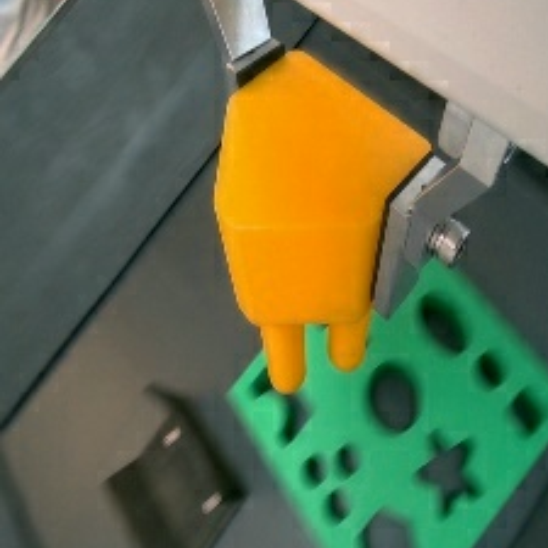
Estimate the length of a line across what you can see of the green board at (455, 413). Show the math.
True span: about 24.6 cm
Edges: (296, 508), (542, 363)
Apparent span = sqrt((542 - 296)^2 + (508 - 363)^2) = 286 px
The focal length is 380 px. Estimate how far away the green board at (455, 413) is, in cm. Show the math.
Depth = focal length * true span / apparent span = 380 * 24.6 / 286 = 32.7 cm
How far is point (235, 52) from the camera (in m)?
0.134
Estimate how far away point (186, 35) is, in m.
0.497
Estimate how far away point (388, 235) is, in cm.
11.2
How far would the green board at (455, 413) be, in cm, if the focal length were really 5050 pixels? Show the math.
Depth = focal length * true span / apparent span = 5050 * 24.6 / 286 = 434.4 cm
